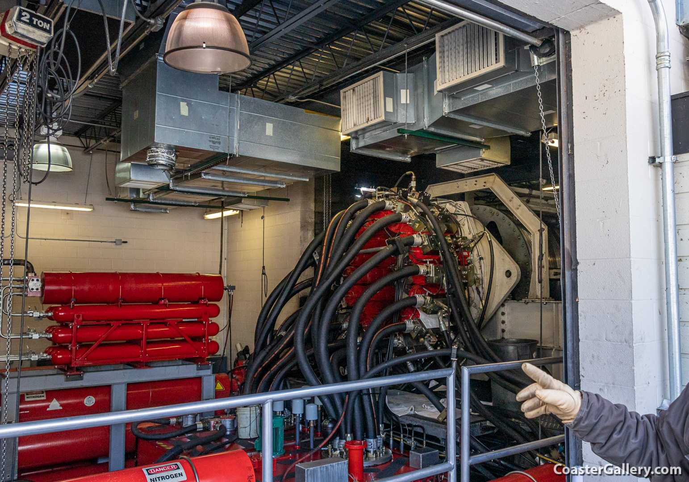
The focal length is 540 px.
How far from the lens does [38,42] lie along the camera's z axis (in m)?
3.41

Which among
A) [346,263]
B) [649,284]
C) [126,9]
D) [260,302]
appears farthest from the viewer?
[260,302]

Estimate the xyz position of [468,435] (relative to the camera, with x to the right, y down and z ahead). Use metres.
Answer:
(0.63, 0.99, 2.75)

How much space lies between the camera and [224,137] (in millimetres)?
5375

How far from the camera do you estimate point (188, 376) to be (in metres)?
6.03

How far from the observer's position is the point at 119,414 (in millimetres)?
1917

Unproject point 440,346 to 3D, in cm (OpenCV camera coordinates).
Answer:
(95, 105, 539)

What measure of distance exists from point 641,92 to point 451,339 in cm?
271

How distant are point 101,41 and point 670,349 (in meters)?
4.51

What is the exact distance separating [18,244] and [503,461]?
8.21 m

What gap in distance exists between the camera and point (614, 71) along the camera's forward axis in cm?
288

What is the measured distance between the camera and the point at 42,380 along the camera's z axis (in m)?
5.07

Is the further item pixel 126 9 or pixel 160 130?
pixel 160 130

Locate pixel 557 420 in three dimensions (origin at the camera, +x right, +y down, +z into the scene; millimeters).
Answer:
(1565, 1314, 3975)

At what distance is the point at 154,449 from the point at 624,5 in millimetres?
5030

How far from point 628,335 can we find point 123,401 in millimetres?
4737

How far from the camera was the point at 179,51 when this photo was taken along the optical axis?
11.0ft

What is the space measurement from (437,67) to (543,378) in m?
2.96

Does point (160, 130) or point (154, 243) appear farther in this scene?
point (154, 243)

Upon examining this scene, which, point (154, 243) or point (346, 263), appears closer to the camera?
point (346, 263)

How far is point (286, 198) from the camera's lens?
26.9 feet

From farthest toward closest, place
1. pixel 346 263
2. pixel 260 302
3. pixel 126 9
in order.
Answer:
pixel 260 302, pixel 346 263, pixel 126 9

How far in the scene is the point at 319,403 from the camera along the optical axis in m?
4.87
